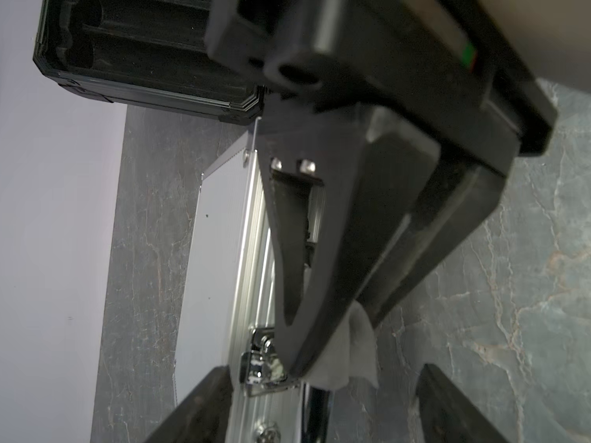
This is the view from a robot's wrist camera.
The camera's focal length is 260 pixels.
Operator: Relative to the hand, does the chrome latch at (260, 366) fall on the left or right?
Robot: Left.
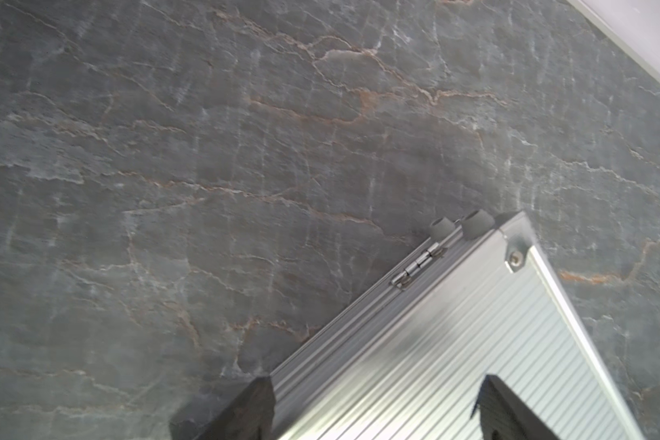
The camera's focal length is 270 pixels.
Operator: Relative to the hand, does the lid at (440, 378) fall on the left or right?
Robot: Right.
